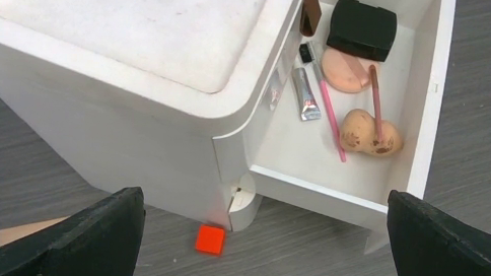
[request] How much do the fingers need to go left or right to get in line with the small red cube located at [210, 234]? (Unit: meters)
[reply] left 0.058 m
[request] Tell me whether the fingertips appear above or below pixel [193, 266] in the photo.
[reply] above
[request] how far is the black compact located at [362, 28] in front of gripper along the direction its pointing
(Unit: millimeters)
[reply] 284 mm
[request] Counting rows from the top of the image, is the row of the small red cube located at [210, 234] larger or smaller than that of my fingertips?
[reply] larger
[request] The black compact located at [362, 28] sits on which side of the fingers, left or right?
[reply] right
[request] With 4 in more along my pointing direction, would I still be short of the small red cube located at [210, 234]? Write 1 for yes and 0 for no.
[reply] 1
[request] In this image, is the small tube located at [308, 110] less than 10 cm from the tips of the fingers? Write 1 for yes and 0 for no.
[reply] 0
